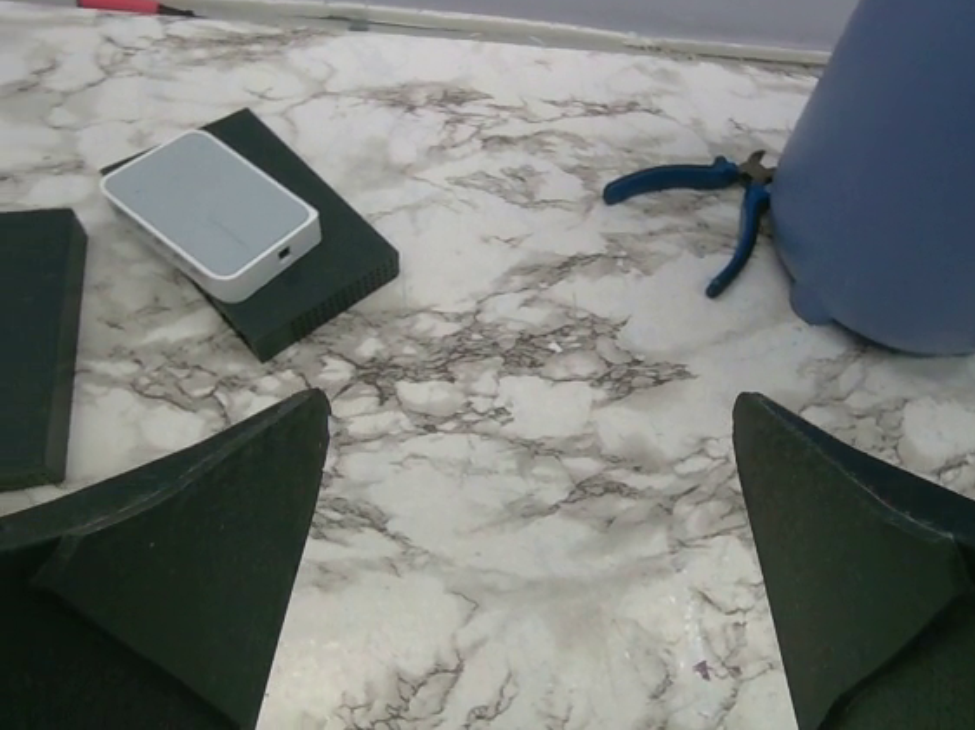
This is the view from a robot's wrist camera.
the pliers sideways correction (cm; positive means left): -13.1
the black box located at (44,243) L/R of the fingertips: left
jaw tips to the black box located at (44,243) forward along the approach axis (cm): 19.0
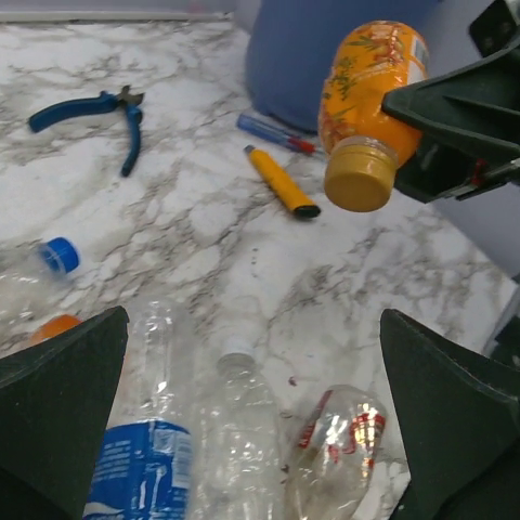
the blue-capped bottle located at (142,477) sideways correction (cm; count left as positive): +7.0
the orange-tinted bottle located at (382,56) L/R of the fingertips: right
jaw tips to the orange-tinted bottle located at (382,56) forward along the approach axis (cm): 17.6
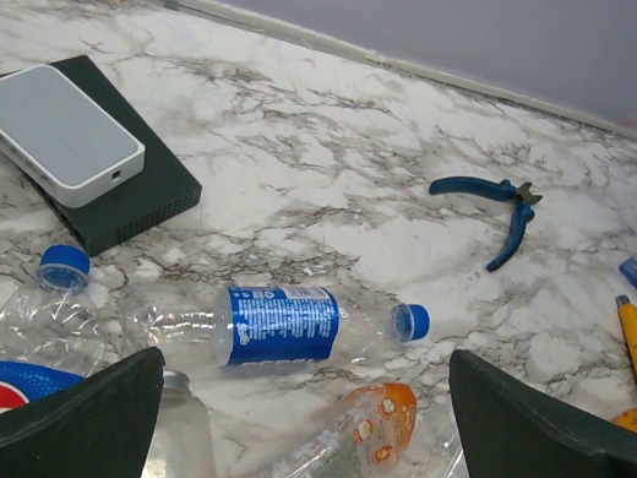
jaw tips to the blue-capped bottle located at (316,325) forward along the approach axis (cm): 11.9
